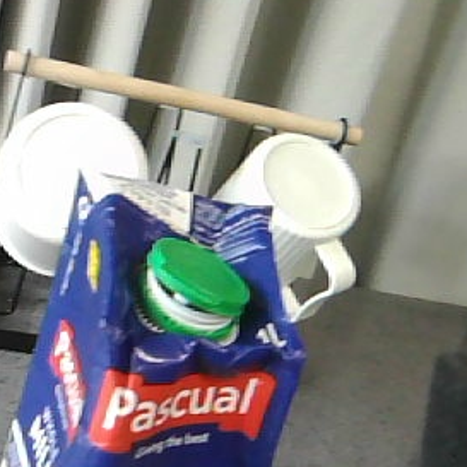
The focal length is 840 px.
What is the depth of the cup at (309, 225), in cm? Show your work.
Actual size ≈ 10.1 cm
Edges: (258, 143), (348, 287)
Size in the image = √((348 − 258)² + (287 − 143)²) = 170 px
Depth = focal length × actual size ÷ size in the image = 840 × 10.1 ÷ 170 = 49.9 cm
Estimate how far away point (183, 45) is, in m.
0.691
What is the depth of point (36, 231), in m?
0.463
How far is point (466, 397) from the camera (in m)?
0.103
